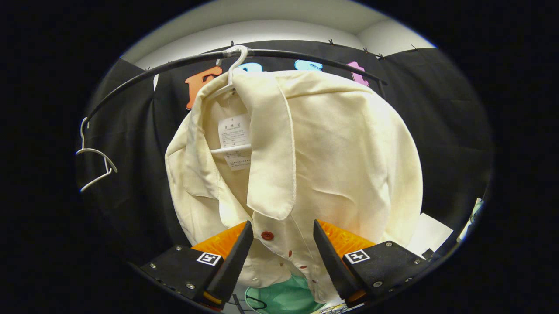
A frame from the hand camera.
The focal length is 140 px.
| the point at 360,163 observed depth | 103 millimeters |
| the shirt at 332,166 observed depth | 128 millimeters |
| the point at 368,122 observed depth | 95 millimeters |
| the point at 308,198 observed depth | 150 millimeters |
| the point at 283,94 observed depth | 116 millimeters |
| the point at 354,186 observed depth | 110 millimeters |
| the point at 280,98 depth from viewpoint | 117 millimeters |
